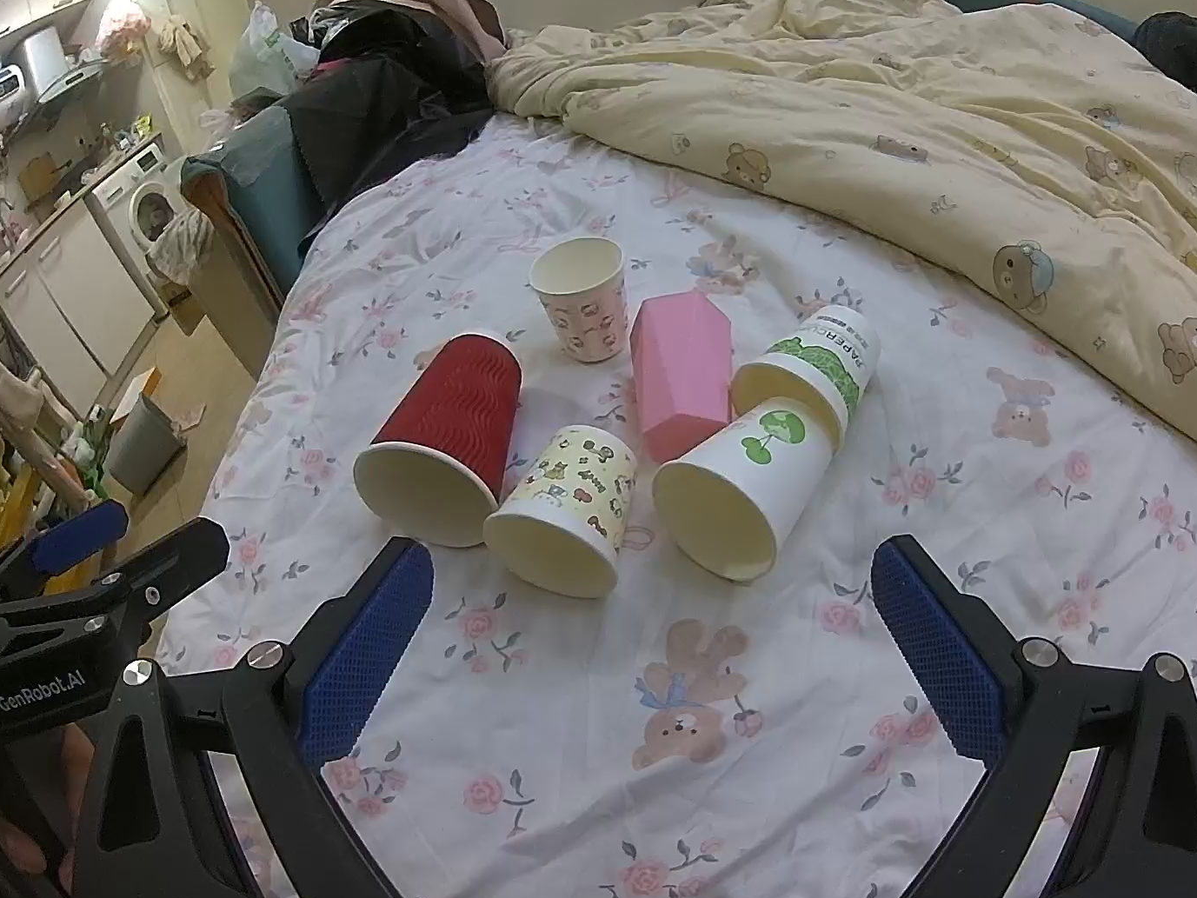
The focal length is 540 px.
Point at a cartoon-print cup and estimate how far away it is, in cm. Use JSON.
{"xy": [559, 530], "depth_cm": 22.9}
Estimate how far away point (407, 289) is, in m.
0.493
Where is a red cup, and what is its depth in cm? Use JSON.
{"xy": [428, 475], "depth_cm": 26.2}
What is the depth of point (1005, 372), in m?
0.305
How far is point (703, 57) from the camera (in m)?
0.683
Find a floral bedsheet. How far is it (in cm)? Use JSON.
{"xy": [491, 781], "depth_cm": 19.6}
